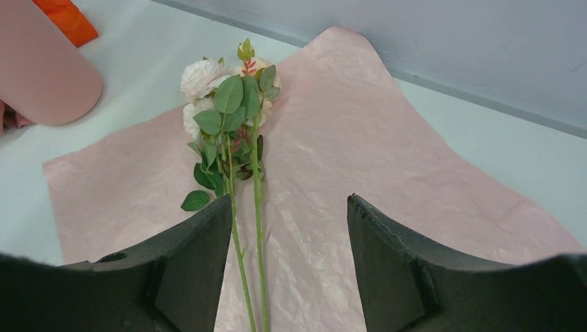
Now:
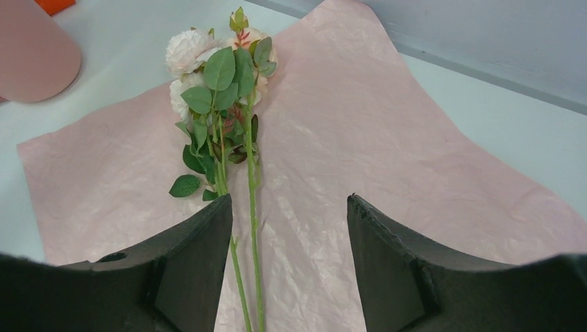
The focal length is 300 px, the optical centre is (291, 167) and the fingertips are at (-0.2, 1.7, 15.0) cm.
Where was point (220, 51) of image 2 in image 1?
[230, 78]
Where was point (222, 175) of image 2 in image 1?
[230, 190]
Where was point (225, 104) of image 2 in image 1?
[233, 125]
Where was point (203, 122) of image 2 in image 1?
[212, 142]
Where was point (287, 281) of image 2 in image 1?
[290, 290]
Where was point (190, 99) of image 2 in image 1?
[201, 121]
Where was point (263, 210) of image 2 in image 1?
[268, 223]
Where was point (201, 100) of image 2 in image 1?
[211, 122]
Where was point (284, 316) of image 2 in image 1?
[288, 323]
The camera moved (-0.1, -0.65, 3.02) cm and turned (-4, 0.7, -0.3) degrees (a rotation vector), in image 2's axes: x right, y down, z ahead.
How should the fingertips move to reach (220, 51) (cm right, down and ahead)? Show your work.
Same point in image 1: (230, 78)
Lens distortion: small
Without the rotation = (230, 78) rotated by (4, -0.7, 0.3) degrees = (225, 54)
Parallax in x = 225 - 220 = 5 px, too small to triangulate
Depth by eye ≈ 33.8 cm
Right of the camera = (x - centre x) × depth / focal length = (220 - 291) × 33.8 / 300 = -8.0 cm
Down from the camera = (y - centre y) × depth / focal length = (51 - 167) × 33.8 / 300 = -13.1 cm
Offset = (right, down, depth) - fingertips = (-8.0, -13.1, 33.8) - (-0.2, 1.7, 15.0) = (-7.8, -14.8, 18.8) cm
Would closing now pinch that exact spot? no
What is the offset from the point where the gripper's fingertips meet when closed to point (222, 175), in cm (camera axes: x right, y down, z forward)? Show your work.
Same point in image 1: (230, 190)
Lens distortion: small
Without the rotation = (230, 190) rotated by (4, -0.7, 0.3) degrees = (226, 169)
Parallax in y = 169 - 175 = -6 px, too small to triangulate
Depth by eye ≈ 36.0 cm
Right of the camera = (x - centre x) × depth / focal length = (222 - 291) × 36.0 / 300 = -8.3 cm
Down from the camera = (y - centre y) × depth / focal length = (175 - 167) × 36.0 / 300 = 1.0 cm
Offset = (right, down, depth) - fingertips = (-8.3, 1.0, 36.0) - (-0.2, 1.7, 15.0) = (-8.1, -0.7, 21.0) cm
Would closing now pinch that exact spot? no
